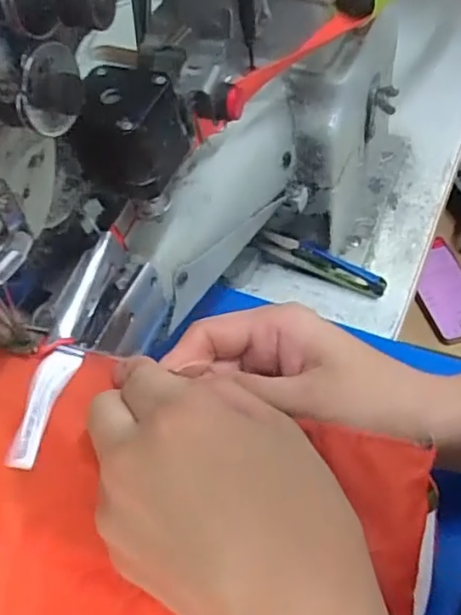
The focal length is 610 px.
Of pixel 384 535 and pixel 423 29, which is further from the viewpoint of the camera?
pixel 423 29

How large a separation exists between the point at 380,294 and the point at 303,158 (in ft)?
0.464

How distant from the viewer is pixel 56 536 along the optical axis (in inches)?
11.47

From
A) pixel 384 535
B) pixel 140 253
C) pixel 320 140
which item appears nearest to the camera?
pixel 384 535

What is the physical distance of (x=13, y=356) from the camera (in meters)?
0.292

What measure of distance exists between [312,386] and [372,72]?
0.305m

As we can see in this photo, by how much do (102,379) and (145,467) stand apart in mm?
95

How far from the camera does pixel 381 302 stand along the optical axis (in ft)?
1.699

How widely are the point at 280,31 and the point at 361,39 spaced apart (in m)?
0.065

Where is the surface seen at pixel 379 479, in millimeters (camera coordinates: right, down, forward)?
(64, 73, 258)

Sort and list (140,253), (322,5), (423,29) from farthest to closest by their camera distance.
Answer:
(423,29) → (322,5) → (140,253)

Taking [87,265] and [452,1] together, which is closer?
[87,265]

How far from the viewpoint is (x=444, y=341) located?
2.518ft

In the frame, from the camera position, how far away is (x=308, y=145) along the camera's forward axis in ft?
1.429

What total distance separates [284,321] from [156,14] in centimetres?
29.1

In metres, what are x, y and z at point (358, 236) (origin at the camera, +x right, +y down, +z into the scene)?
(0.117, -0.065, 0.553)

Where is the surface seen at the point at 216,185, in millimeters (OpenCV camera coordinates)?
(-9, -78, 393)

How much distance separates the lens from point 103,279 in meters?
0.315

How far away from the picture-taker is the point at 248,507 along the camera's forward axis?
0.653 ft

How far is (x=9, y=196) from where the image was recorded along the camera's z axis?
23.0cm

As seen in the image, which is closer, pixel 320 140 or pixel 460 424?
pixel 460 424

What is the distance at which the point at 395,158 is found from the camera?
60.8 centimetres

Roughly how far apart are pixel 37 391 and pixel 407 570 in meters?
0.183
